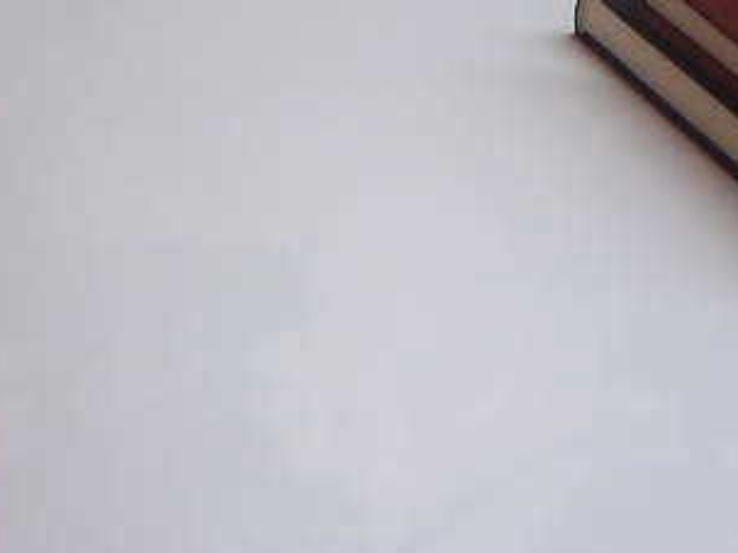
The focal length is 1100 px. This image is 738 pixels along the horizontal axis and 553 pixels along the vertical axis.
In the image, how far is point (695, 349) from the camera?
32.9 centimetres

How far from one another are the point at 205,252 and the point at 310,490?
93 millimetres

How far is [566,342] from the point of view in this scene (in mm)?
323

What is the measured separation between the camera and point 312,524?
0.261m

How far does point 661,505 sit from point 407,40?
0.244 metres

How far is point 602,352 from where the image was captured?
322mm

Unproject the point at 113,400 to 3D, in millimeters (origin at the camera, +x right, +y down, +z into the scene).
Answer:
(-64, 31, 283)

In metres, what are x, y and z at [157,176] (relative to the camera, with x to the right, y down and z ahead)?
(-0.068, -0.032, 0.359)

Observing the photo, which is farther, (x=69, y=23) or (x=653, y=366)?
(x=69, y=23)

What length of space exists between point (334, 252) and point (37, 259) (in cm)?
8.6

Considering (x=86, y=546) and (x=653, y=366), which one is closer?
(x=86, y=546)

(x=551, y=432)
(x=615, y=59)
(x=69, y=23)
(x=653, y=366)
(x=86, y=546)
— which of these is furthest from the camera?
(x=615, y=59)

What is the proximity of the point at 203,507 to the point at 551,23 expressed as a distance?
1.013 ft

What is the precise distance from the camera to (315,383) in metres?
0.297

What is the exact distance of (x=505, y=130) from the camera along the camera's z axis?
1.350ft

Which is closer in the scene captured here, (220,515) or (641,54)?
(220,515)

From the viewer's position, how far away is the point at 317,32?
450mm

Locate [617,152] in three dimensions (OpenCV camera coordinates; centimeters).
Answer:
(9.3, -4.7, 41.0)

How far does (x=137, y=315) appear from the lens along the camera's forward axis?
0.308m

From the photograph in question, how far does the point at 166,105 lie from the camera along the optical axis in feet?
1.286

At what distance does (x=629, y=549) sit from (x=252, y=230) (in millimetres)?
149

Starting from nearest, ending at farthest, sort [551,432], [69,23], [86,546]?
[86,546]
[551,432]
[69,23]

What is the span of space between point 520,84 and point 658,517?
21.4 cm
